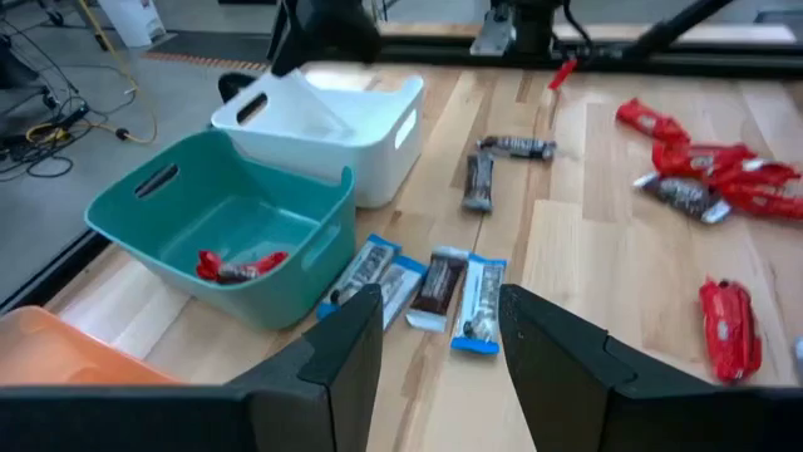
Question: Measure how far the teal basket near (221,226) is from the gripper's fingertips.
Answer: 35.9cm.

